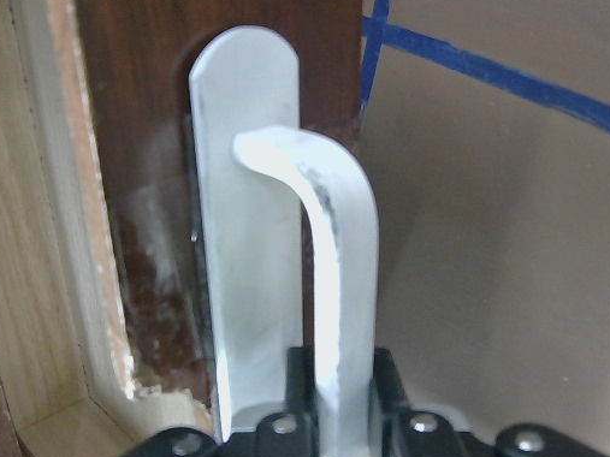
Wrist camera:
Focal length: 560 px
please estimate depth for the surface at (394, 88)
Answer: 28.2 cm
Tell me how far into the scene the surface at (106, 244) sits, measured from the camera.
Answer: 11.5 cm
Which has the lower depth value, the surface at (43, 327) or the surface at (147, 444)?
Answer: the surface at (147, 444)
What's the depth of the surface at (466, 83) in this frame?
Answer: 25.3 cm
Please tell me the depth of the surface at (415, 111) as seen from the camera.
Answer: 27.7 cm
